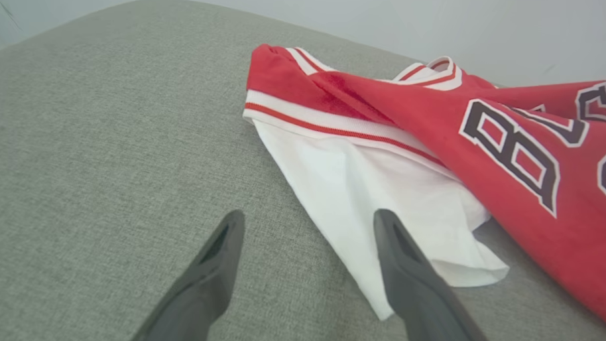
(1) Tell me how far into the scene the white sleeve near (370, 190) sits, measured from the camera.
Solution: 0.158 metres, roughly.
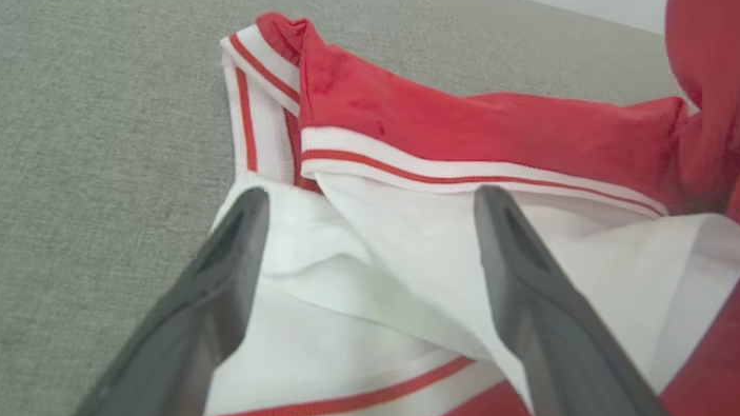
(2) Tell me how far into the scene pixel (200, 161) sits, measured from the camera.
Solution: 0.199 metres, roughly.
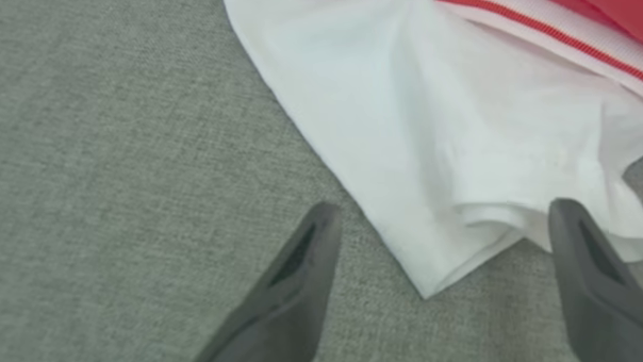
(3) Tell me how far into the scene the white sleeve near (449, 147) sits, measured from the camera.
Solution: 0.122 metres, roughly.
